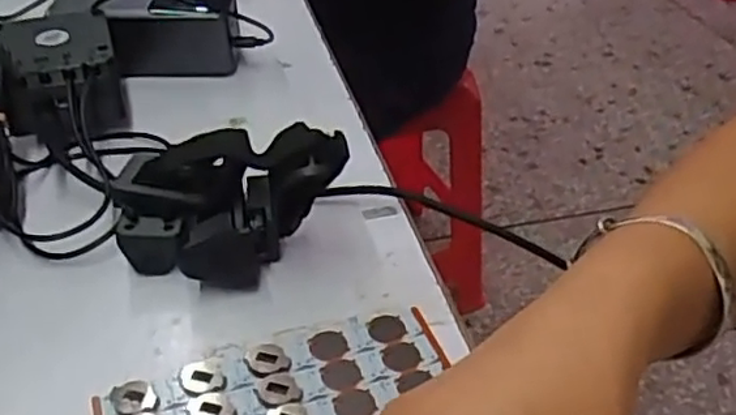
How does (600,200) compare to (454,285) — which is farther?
(600,200)

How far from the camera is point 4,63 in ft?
1.515

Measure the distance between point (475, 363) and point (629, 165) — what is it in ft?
5.182

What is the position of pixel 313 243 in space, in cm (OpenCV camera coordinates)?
(-3.0, 2.0, 43.1)

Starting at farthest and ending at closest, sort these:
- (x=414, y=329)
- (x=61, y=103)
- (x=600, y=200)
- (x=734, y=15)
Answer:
(x=734, y=15), (x=600, y=200), (x=61, y=103), (x=414, y=329)

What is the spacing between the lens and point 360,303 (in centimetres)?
39.3

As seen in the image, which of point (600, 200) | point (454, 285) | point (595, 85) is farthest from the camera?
point (595, 85)

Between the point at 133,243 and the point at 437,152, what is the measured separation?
1.164 m

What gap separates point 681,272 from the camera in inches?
11.37

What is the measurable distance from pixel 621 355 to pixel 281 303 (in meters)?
0.187

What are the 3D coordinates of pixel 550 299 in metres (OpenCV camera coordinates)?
(0.067, 0.034, 0.283)

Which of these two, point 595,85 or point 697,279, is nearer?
point 697,279

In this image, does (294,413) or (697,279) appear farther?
(294,413)

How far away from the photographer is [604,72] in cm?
207.5

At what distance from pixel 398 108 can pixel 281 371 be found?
74.3cm

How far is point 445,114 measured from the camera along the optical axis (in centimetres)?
114.7

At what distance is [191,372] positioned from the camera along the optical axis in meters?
0.349

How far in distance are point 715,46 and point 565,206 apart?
876 millimetres

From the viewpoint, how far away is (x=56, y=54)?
1.571ft

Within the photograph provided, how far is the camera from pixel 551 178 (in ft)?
5.506

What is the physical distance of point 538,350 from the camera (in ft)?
0.854

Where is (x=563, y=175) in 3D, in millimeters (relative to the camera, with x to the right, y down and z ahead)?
(428, -70, 1688)

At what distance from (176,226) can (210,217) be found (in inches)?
0.91
